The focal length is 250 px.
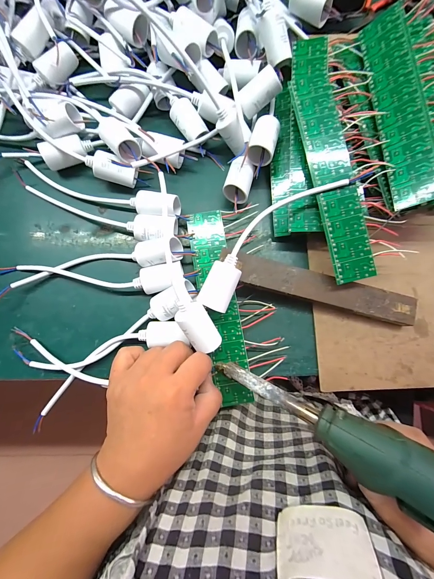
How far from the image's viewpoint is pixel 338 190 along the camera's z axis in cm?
24.7

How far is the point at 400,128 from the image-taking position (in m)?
0.244

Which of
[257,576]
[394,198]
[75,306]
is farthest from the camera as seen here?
[75,306]

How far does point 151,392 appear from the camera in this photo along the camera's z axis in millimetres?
196

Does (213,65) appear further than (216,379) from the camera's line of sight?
Yes

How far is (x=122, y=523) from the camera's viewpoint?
0.649ft

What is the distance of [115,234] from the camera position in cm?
29.3

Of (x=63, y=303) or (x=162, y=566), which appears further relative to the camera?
(x=63, y=303)

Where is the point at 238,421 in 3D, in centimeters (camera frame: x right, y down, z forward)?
(2.2, 13.7, 26.2)

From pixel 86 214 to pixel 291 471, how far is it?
0.327 m

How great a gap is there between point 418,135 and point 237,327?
246 millimetres

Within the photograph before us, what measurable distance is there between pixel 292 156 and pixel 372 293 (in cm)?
16.6

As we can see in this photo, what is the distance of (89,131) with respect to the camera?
29.5 cm

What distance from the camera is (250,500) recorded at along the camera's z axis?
185 mm

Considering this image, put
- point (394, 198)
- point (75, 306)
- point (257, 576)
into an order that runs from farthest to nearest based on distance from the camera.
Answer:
point (75, 306) > point (394, 198) > point (257, 576)

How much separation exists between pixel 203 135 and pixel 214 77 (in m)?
0.072

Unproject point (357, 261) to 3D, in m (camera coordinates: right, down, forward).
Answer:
(0.137, -0.027, 0.247)

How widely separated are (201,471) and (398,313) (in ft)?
0.794

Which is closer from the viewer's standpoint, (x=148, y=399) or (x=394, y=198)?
(x=148, y=399)

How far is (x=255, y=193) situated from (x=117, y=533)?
0.343m

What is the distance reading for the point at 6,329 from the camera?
10.82 inches

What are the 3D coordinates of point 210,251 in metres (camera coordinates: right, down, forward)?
(-0.007, -0.042, 0.276)

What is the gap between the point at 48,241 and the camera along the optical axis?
287 millimetres
